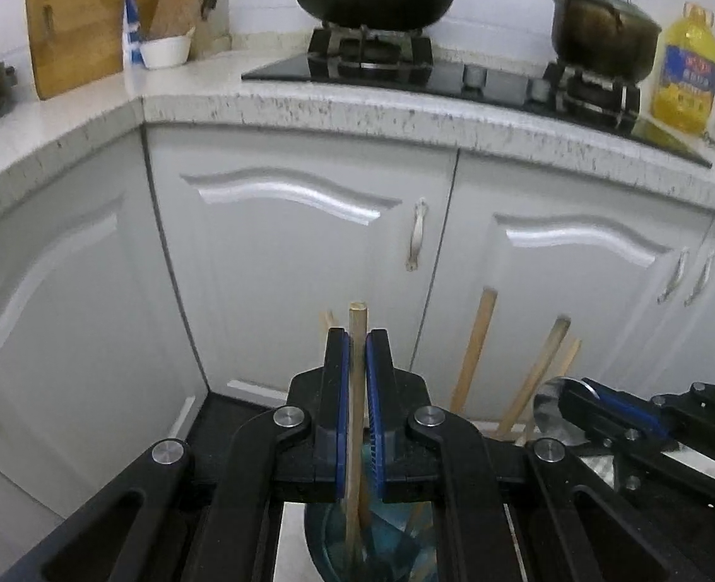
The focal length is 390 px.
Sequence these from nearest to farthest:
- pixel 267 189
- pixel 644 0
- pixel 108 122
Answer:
1. pixel 108 122
2. pixel 267 189
3. pixel 644 0

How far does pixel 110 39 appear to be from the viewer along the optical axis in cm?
56.6

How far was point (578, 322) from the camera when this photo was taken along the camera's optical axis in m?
0.578

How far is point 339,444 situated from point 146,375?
67.3 cm

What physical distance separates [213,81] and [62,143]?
0.258 meters

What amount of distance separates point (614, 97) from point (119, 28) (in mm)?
1031

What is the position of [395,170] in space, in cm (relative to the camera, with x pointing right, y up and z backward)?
(4.8, 14.9, -46.6)

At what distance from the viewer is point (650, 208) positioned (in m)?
0.428

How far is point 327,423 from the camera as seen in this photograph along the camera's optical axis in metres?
0.086

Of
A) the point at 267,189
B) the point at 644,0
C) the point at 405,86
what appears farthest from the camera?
the point at 644,0

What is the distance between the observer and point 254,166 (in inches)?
19.44

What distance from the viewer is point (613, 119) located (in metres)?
0.491

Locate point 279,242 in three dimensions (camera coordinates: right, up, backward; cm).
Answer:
(-11.7, 7.1, -57.0)

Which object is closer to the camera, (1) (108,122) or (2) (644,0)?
(1) (108,122)

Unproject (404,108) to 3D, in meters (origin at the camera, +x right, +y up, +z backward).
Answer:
(0.053, 0.200, -0.394)

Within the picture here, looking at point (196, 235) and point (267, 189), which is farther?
point (196, 235)

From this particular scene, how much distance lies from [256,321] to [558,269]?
0.516 metres

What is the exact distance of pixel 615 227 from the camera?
1.514 feet

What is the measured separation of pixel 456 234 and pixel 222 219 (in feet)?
1.130

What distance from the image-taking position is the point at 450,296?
0.585 metres

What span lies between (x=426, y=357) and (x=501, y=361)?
13.8 cm

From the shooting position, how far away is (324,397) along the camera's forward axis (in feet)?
0.309
